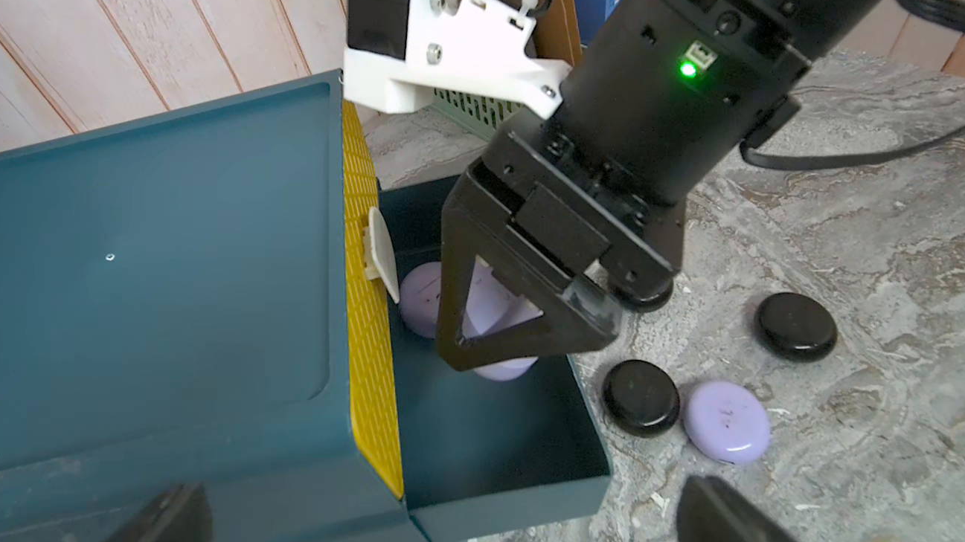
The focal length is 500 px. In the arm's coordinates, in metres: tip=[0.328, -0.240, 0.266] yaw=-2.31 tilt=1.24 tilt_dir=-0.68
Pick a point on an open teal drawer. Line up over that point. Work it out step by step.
Open teal drawer: pixel (505, 499)
Going straight down, the gripper lands at: (467, 540)
Offset right in the picture ≈ 0.004 m
Offset up in the picture ≈ 0.032 m
Picture right, in the arm's axes = (cos(yaw), sin(yaw)) = (cos(-2.31), sin(-2.31)) = (-0.674, -0.739)
Picture up, in the arm's axes = (-sin(yaw), cos(yaw)) = (0.739, -0.674)
Move = offset right × picture right + offset up × picture up = 0.004 × (-0.674, -0.739) + 0.032 × (0.739, -0.674) = (0.021, -0.025) m
Goal = tip + move = (0.328, -0.240) + (0.021, -0.025) = (0.349, -0.265) m
Length of the move = √(0.021² + (-0.025)²) = 0.033 m
Already lined up (within 0.02 m)? 0.033 ≥ 0.02, so no
